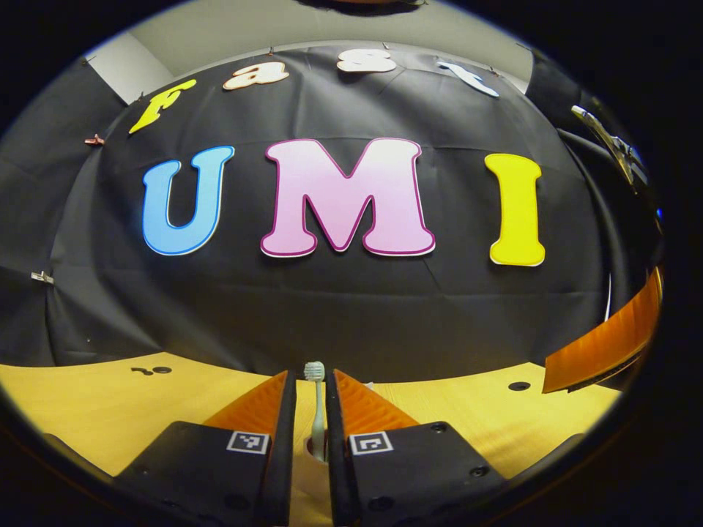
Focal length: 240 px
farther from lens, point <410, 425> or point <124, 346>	point <124, 346>
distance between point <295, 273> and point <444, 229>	34.5 centimeters
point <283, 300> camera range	49.4 centimeters
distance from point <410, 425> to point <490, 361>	59.0 centimeters
